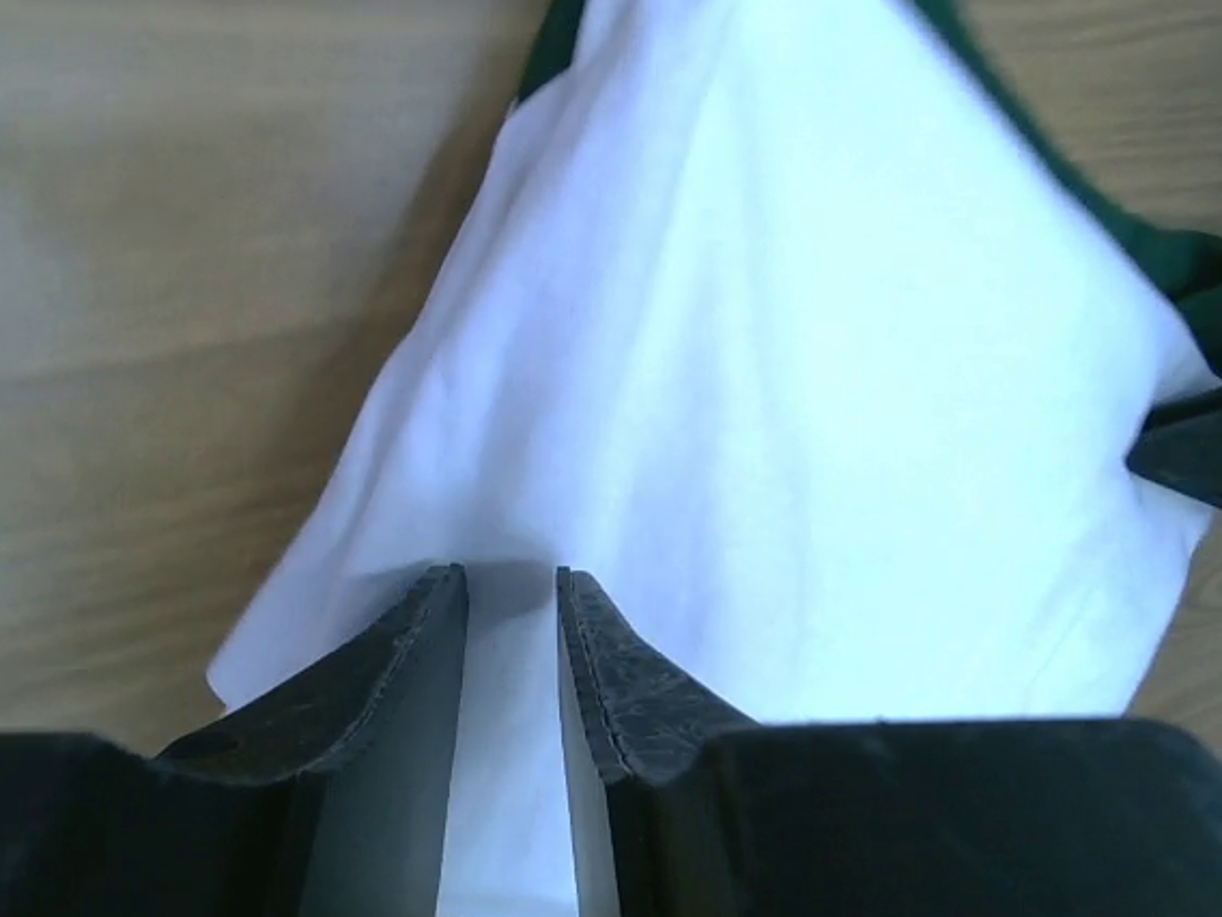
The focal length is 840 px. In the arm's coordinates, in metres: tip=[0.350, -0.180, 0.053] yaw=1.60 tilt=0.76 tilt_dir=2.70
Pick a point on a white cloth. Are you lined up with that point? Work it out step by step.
White cloth: at (833, 470)
Where the gripper would land if lowered vertically: (498, 575)
Error right in the picture ≈ 0.083 m
Error up in the picture ≈ 0.012 m
Picture right, in the arm's axes = (cos(yaw), sin(yaw)) = (cos(1.60), sin(1.60)) = (-0.029, 1.000)
Picture up, in the arm's axes = (-sin(yaw), cos(yaw)) = (-1.000, -0.029)
Move = error right × picture right + error up × picture up = 0.083 × (-0.029, 1.000) + 0.012 × (-1.000, -0.029) = (-0.014, 0.083) m
Target = tip + move = (0.350, -0.180) + (-0.014, 0.083) = (0.336, -0.097) m
Length of the move = √((-0.014)² + 0.083²) = 0.084 m
Lined up (within 0.02 m)? 0.084 ≥ 0.02, so no
